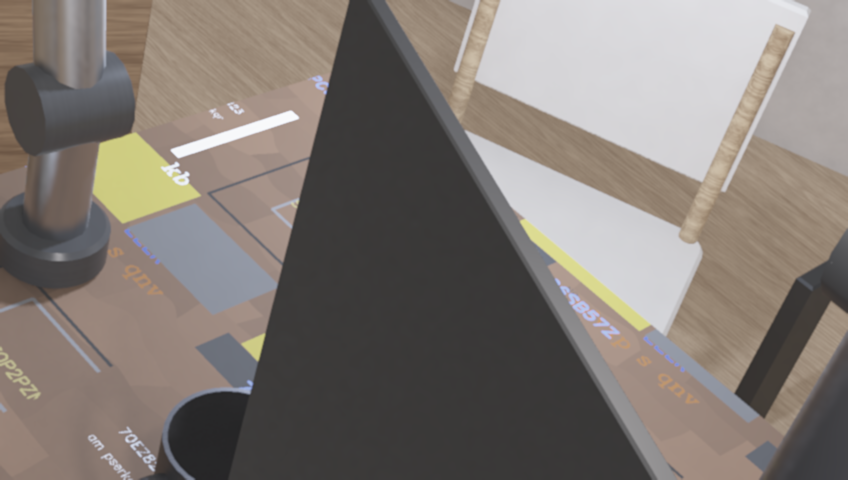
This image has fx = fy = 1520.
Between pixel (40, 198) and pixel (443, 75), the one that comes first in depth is pixel (40, 198).
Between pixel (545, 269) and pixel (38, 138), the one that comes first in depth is pixel (545, 269).
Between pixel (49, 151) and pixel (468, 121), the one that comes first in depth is pixel (49, 151).
